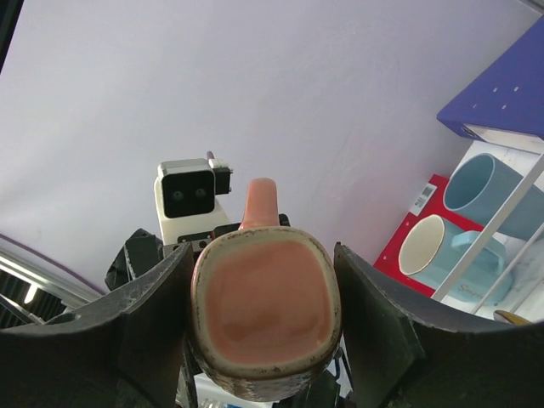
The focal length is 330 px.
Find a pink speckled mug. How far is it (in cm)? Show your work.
Location: (265, 295)
Edges: (191, 289), (337, 289)
Apparent span = 337 - 191 = 146 px
Real span ~ 4.4 cm
Distance = focal length * real span / apparent span = 330 * 4.4 / 146 = 9.9 cm
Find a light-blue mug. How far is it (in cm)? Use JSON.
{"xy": [435, 244], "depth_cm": 38.9}
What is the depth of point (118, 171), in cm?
73.9
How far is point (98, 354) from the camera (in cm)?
6.1
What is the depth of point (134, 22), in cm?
66.9
